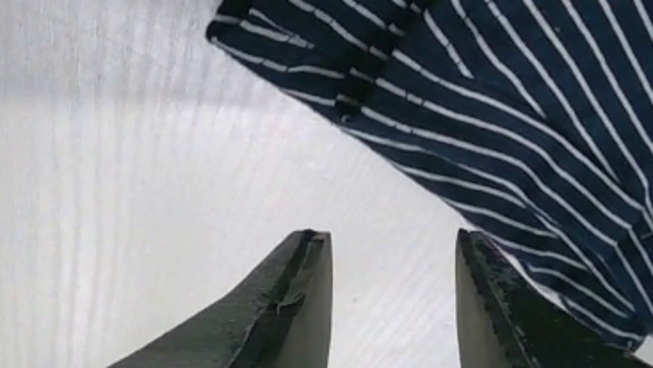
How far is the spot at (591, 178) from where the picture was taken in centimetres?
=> 20.8 cm
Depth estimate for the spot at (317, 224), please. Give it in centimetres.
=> 22.0 cm
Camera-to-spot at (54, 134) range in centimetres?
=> 17.6 cm
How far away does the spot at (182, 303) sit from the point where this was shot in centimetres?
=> 24.3 cm
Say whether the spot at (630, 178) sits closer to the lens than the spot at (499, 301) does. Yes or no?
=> No
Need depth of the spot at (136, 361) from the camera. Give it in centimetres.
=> 8.8 cm
